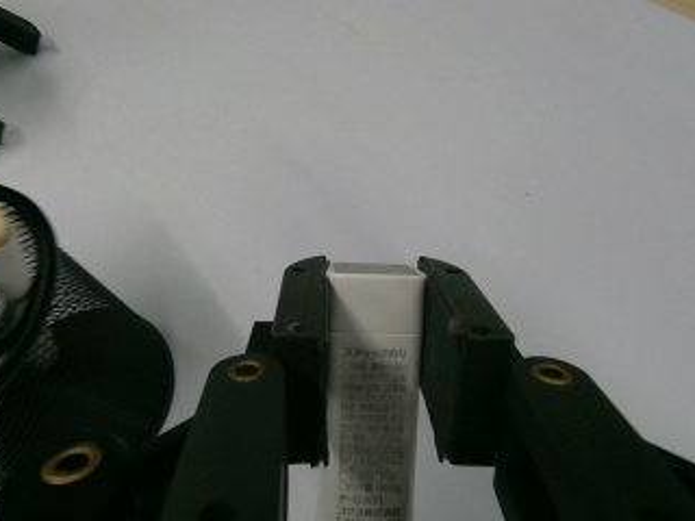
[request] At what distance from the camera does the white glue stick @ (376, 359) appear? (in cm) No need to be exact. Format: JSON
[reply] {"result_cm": 10}
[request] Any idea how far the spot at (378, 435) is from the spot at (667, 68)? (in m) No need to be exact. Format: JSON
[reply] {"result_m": 0.30}
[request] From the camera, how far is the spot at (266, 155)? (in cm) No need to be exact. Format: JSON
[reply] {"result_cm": 27}
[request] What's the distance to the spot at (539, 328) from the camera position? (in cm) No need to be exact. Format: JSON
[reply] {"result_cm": 21}
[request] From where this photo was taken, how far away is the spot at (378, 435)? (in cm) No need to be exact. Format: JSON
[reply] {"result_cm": 10}
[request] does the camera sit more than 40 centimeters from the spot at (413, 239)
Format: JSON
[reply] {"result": false}
